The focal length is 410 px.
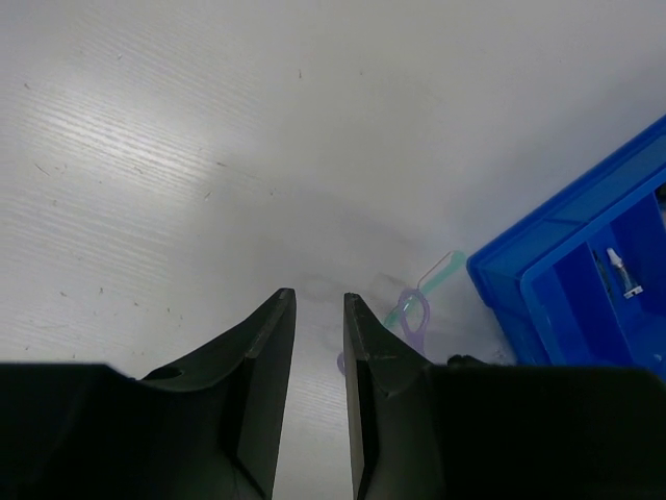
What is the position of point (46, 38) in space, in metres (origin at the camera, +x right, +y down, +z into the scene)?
(-0.198, -0.149, 0.279)

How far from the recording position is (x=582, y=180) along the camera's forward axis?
1.347 ft

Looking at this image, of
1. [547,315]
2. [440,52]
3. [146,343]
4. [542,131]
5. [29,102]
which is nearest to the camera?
[29,102]

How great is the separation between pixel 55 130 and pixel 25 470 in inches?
13.01

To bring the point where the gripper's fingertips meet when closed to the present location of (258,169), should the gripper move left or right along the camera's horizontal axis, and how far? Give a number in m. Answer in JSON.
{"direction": "left", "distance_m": 0.054}

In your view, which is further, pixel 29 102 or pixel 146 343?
pixel 146 343

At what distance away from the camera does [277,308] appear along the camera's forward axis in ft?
0.402

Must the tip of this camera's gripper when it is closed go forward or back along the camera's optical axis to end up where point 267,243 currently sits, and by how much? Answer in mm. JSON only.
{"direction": "forward", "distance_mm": 193}

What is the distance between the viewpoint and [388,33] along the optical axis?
342 mm

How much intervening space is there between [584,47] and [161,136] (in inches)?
15.83

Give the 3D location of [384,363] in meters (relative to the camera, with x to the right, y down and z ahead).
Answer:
(0.010, 0.022, 0.082)

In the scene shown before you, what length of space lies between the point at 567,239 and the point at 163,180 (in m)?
0.323

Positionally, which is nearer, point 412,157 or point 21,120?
point 21,120

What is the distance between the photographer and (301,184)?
0.342 meters

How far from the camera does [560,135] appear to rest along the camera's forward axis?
404 mm

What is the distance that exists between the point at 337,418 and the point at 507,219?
0.833ft

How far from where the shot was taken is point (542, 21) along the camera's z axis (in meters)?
0.379

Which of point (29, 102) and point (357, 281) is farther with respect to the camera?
point (357, 281)

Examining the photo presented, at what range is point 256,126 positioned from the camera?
32.6 cm

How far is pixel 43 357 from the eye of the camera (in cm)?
31.0

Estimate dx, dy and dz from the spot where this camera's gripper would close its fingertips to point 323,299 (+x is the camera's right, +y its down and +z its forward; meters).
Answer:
(-0.003, 0.024, 0.214)

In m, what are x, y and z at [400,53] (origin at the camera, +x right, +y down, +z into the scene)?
(0.057, -0.171, 0.348)

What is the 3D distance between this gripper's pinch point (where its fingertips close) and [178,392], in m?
0.106

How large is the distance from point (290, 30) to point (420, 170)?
15.9 cm

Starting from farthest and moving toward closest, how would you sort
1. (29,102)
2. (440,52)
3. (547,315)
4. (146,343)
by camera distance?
1. (547,315)
2. (440,52)
3. (146,343)
4. (29,102)

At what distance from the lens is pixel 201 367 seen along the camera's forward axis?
0.257 feet

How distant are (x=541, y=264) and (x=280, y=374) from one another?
26.9 centimetres
